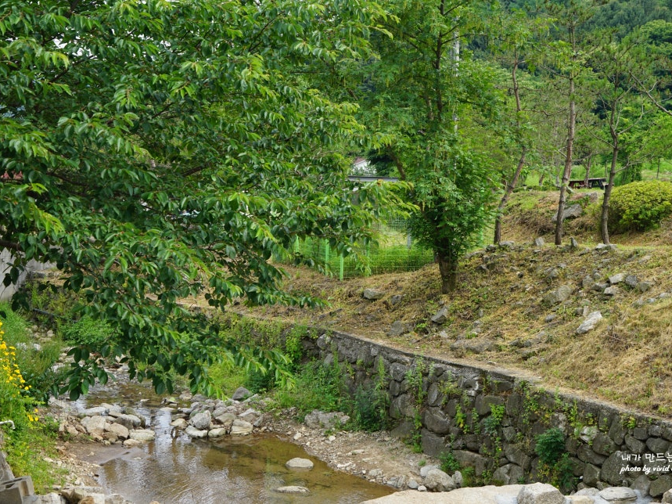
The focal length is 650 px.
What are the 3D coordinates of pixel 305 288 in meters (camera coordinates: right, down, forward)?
(-0.73, 0.87, 15.61)

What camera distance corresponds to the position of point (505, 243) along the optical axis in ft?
41.9

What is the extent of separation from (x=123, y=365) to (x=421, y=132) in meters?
9.58

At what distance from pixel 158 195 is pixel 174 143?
1.15 m

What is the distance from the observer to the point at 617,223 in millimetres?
14587

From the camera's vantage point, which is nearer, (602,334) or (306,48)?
(306,48)

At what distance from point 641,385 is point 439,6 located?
7.24 metres

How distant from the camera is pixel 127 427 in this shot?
37.3ft

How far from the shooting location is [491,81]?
11712 millimetres

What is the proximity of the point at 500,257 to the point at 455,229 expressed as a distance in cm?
139

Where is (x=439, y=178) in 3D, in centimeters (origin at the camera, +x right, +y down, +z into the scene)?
(171, -122, 1072)

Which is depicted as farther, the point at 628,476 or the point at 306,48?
the point at 628,476

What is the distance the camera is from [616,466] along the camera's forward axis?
22.0ft

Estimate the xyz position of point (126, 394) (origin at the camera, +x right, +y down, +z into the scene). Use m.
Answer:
(-4.42, 3.01, 13.81)

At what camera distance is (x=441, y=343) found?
34.9 feet

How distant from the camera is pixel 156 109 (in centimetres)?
532

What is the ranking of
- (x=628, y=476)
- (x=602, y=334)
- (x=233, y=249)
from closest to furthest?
(x=233, y=249) → (x=628, y=476) → (x=602, y=334)

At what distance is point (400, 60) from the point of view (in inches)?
450

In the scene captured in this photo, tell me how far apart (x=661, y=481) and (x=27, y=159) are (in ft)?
20.2

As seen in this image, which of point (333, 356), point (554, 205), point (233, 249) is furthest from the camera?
point (554, 205)

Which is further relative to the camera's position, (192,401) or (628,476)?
(192,401)

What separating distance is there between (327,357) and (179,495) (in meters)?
4.75

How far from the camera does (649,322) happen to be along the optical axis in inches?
319
